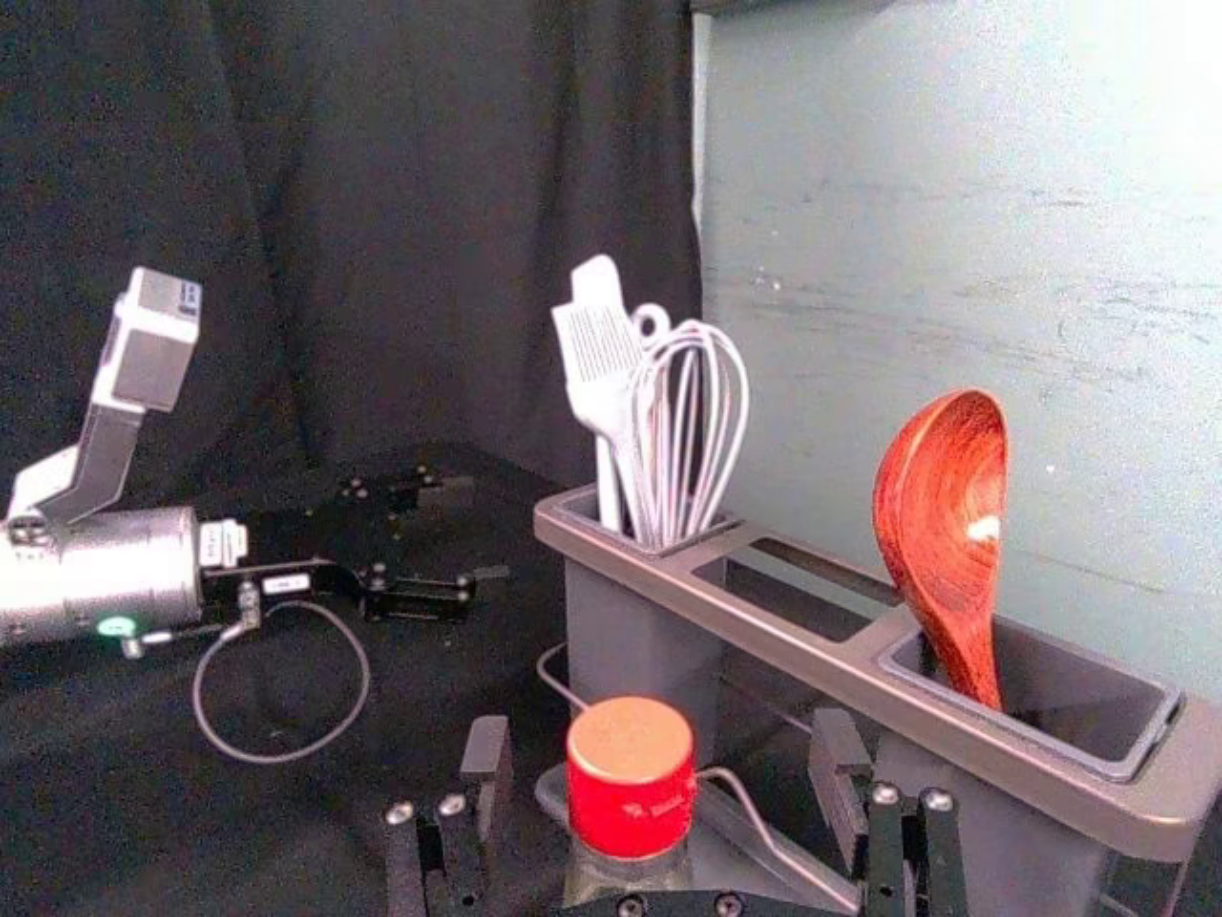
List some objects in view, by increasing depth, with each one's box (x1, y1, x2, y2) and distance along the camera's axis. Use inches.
1. gray utensil holder: [535, 487, 1222, 917]; 7.0 in
2. red wooden ladle: [873, 390, 1008, 711]; 8.7 in
3. white spatula: [552, 296, 642, 531]; 11.5 in
4. white spatula: [571, 254, 624, 533]; 12.6 in

